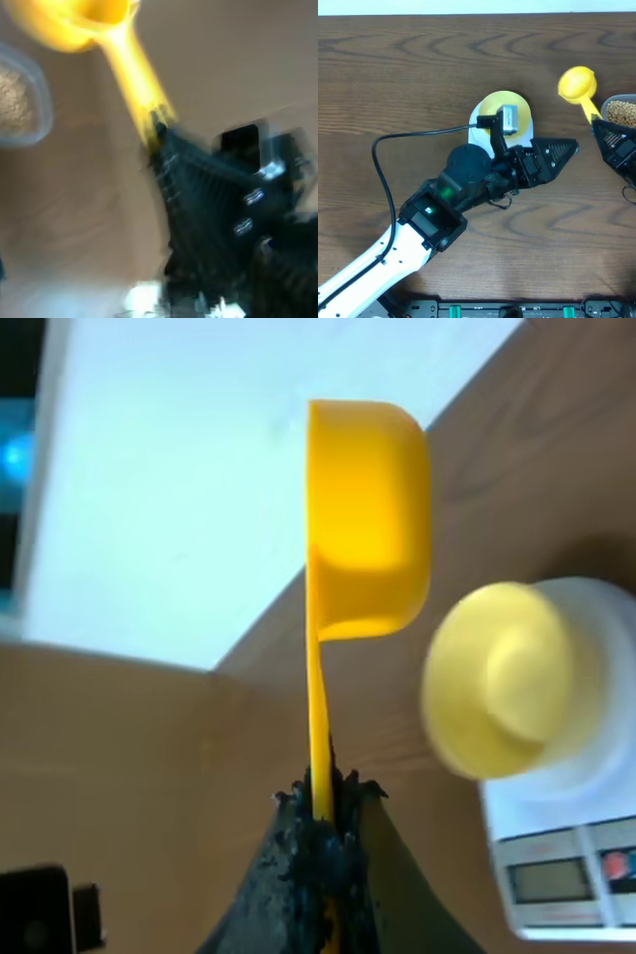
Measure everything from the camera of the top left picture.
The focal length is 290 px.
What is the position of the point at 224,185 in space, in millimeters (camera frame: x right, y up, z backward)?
(34, -14, -157)

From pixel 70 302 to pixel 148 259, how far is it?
39.0 centimetres

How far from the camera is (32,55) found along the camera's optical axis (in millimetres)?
558

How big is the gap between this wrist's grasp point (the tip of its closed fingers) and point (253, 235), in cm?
8.8

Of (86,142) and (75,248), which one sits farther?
(86,142)

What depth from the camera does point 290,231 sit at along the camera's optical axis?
0.170 metres

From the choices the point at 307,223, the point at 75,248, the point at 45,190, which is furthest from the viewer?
the point at 75,248

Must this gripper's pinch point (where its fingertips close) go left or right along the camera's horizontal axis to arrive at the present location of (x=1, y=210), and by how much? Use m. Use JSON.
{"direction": "left", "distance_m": 0.217}

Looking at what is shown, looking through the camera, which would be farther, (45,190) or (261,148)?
(45,190)

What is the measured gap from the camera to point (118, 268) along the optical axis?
759mm

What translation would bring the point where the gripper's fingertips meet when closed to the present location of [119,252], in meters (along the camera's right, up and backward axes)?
(-0.099, -0.225, -0.694)

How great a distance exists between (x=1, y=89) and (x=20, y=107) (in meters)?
0.045

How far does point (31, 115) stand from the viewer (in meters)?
0.412

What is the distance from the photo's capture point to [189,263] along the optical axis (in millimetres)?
152

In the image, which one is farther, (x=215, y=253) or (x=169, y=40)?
(x=169, y=40)

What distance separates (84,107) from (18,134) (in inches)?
14.28

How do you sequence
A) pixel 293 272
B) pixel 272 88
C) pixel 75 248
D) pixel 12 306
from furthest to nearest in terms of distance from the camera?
pixel 272 88 > pixel 75 248 > pixel 12 306 > pixel 293 272

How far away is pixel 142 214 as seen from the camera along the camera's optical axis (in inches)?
33.79

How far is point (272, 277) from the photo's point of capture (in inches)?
3.42

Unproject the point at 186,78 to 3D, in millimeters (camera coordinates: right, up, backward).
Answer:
(72, 215, -777)

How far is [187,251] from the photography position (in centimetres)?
15.0

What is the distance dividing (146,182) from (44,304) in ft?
1.507

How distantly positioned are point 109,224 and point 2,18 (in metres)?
0.528

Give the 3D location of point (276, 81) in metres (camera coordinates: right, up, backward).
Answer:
(0.276, 0.183, -0.710)

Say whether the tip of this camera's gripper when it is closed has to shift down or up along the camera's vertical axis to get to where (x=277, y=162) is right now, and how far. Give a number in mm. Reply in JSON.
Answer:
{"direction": "up", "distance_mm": 32}

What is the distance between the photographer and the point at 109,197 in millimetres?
796

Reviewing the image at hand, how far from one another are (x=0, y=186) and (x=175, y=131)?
1.160 ft
